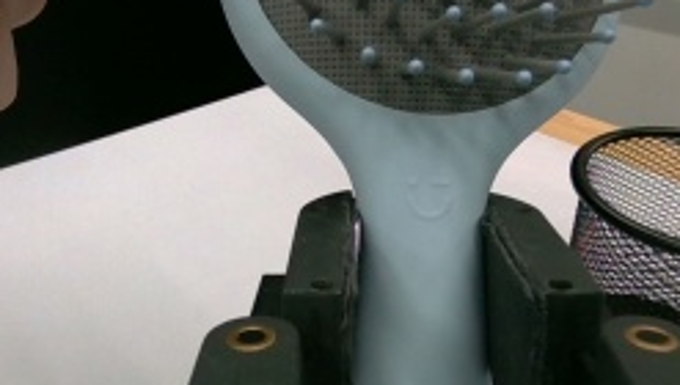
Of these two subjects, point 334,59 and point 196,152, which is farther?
point 196,152

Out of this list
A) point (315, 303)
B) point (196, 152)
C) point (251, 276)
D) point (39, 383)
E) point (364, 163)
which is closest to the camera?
point (315, 303)

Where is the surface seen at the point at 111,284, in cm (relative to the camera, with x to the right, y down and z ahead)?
(-12.4, 5.0, 32.9)

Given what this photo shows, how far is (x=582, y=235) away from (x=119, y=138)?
0.375m

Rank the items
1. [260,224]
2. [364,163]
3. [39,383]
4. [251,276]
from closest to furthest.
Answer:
[364,163] < [39,383] < [251,276] < [260,224]

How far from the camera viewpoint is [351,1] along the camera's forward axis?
0.094 meters

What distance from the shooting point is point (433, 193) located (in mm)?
94

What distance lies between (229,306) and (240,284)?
0.060 ft

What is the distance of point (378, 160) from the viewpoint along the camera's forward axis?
0.313ft

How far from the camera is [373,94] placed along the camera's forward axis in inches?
3.76

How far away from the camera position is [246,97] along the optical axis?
54.6 cm

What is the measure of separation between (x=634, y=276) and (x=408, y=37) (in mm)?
149

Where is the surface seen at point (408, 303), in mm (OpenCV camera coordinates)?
(11, 17, 91)

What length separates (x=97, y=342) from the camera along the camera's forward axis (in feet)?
0.957

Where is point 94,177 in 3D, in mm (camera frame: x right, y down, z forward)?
(-173, -11, 430)

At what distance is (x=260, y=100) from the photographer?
0.541 m

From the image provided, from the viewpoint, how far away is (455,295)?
0.092m

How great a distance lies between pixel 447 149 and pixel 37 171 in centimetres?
41.8

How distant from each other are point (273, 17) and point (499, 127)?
0.132 feet

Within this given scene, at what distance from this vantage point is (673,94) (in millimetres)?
1348

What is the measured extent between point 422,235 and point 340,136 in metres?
0.021

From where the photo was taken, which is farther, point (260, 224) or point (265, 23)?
point (260, 224)

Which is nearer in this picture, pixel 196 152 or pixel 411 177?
pixel 411 177
